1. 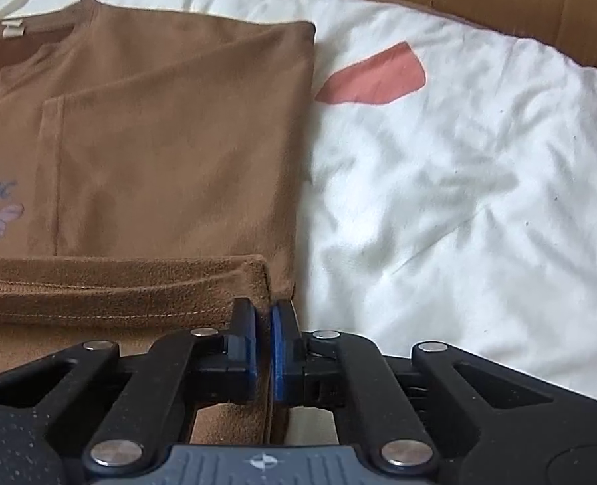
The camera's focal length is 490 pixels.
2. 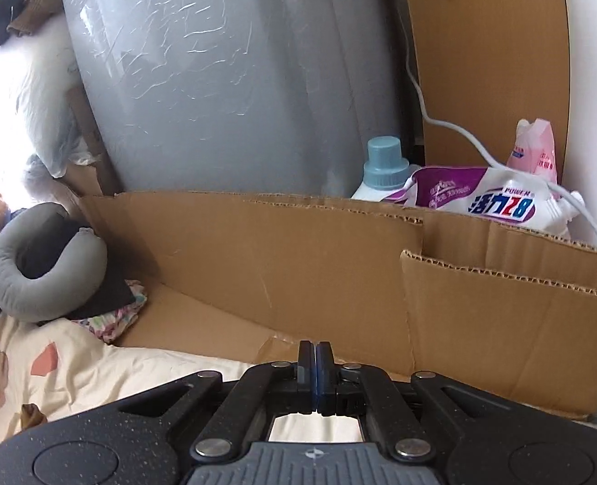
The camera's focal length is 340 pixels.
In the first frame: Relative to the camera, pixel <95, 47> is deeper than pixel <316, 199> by 3 inches.
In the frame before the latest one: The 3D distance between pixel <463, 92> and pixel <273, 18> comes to 7 inches.
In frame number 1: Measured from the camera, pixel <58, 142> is 12 inches away.
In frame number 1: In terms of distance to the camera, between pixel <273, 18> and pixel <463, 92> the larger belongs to pixel <273, 18>.
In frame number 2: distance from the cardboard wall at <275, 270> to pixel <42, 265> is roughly 20 inches
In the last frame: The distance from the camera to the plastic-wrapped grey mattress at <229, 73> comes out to 13 inches.
